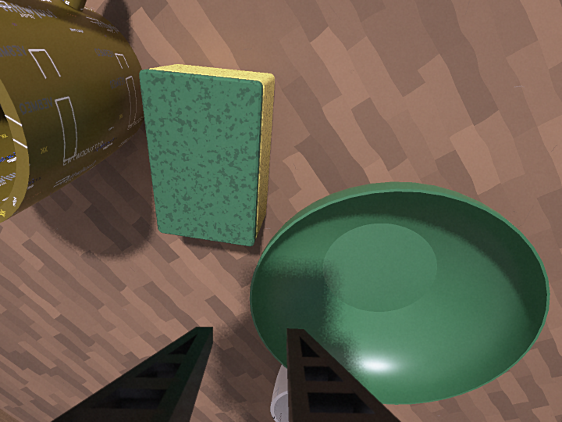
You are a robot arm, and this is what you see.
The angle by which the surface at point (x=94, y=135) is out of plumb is 2 deg.
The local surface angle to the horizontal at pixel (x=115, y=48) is 84 deg.
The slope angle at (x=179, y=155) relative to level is 0 deg.
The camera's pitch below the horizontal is 61 deg.
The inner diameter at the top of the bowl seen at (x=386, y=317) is 0.162 metres.
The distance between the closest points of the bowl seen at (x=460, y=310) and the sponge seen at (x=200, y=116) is 0.007 metres.
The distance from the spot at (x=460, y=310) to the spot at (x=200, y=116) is 0.208 metres.
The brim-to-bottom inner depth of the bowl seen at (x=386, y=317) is 0.044 metres.
